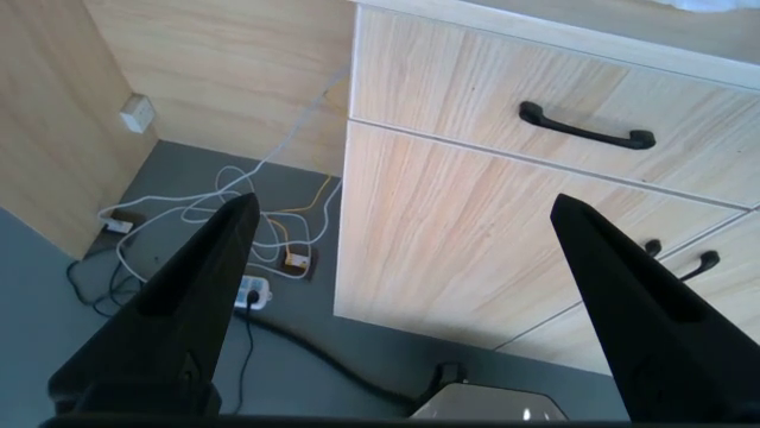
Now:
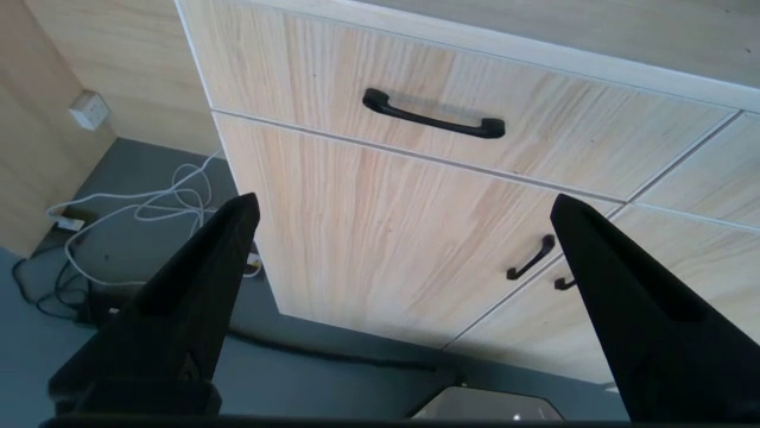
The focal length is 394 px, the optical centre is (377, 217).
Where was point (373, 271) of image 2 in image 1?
[452, 274]
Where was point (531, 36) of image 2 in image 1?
[717, 53]
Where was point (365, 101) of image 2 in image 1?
[521, 113]
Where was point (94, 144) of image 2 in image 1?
[140, 147]
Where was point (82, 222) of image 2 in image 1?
[131, 225]
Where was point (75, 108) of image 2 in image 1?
[125, 112]
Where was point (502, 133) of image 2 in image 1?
[652, 145]
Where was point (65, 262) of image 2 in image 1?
[117, 263]
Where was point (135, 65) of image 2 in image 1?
[190, 68]
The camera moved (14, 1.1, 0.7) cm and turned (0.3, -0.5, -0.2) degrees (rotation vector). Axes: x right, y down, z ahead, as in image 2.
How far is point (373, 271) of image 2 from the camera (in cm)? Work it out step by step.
Same point in image 1: (452, 274)
Lens distortion: small
Without the rotation = (452, 274) rotated by (-0.3, 0.5, 0.2) degrees = (455, 276)
Shift in x = 455 - 373 = 82 px
Pixels from centre = 455 - 377 = 78 px
Depth = (focal length * move right - pixels from centre * move ahead) / shift = (394 * 14 - 78 * 0.7) / 82 = (5516 - 54.6) / 82 = 5461.4 / 82 = 66.6 cm
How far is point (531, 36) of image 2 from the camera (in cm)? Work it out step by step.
Same point in image 1: (717, 53)
Lens distortion: small
Without the rotation = (717, 53) rotated by (-0.3, 0.5, 0.2) degrees = (723, 55)
Shift in x = 723 - 531 = 192 px
Pixels from centre = 723 - 377 = 346 px
Depth = (focal length * move right - pixels from centre * move ahead) / shift = (394 * 14 - 346 * 0.7) / 192 = (5516 - 242.2) / 192 = 5273.8 / 192 = 27.5 cm
